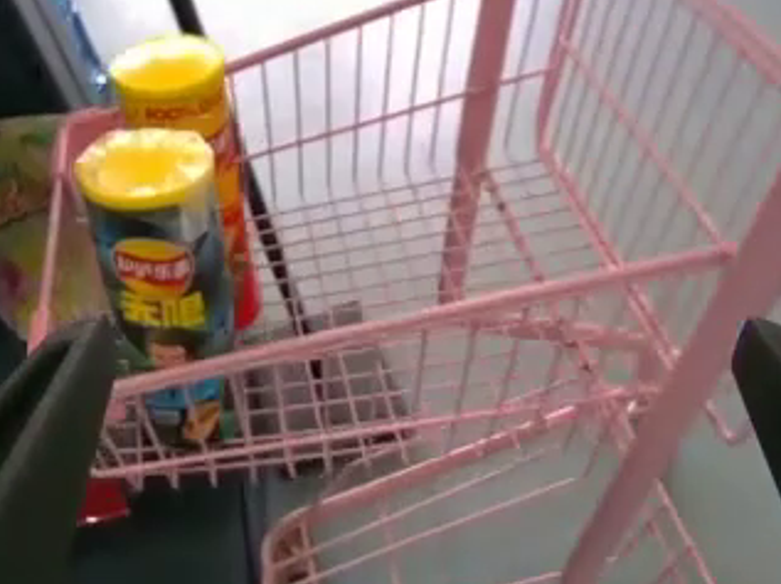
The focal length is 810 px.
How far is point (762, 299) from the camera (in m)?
0.398
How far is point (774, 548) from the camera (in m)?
1.089
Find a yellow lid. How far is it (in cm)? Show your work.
Location: (141, 171)
Edge pixels: (75, 170), (213, 170)
Size in the image = 213 - 75 = 138 px
True size ~ 6.9 cm
Distance = focal length * true size / size in the image = 810 * 6.9 / 138 = 40.5 cm
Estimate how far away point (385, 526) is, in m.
1.145
